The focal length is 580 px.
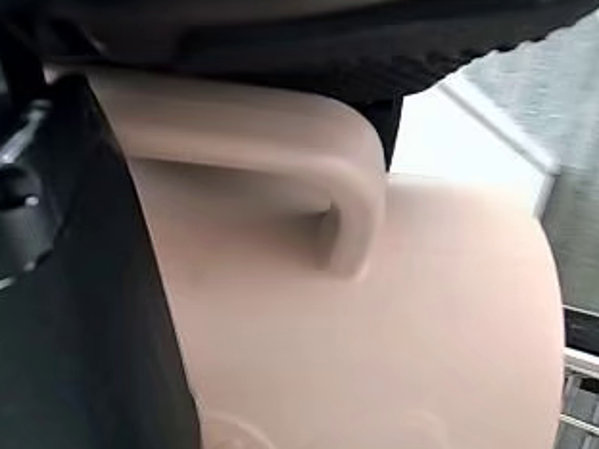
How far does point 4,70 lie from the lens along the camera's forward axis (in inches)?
2.06

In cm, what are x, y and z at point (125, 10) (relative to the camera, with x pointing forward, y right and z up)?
(5.2, -1.6, 1.9)

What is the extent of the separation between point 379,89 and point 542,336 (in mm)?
54

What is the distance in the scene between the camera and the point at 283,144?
0.075 m

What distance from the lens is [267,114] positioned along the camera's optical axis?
7.5 cm

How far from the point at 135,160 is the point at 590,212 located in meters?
0.554

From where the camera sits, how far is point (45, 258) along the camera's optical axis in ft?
0.164

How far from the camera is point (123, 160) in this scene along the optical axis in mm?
63

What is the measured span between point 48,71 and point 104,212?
1.7 cm

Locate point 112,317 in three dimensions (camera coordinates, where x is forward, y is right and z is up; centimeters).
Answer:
(5.7, -1.9, -1.0)

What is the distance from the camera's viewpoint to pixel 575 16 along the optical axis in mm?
62

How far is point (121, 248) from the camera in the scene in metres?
0.059

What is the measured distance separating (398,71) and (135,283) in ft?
0.141

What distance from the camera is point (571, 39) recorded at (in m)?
0.615

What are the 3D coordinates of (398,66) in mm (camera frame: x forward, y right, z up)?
(75, 12, 19)

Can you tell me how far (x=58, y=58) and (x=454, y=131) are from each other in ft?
1.233

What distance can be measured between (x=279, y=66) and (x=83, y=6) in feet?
0.072

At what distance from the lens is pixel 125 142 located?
6.9 centimetres
